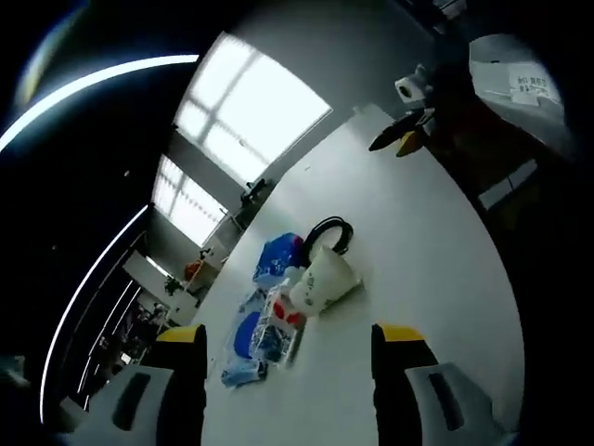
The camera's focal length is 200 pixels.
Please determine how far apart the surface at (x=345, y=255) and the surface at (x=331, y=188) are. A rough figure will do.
0.35 m
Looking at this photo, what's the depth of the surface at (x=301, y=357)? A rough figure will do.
0.25 m
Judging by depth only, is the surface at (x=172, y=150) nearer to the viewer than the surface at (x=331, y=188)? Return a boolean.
False
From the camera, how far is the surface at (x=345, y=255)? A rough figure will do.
0.35 m
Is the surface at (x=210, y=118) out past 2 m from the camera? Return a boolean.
True
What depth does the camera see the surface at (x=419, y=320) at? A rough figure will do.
0.16 m
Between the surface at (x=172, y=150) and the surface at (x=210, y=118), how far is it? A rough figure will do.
1.14 m
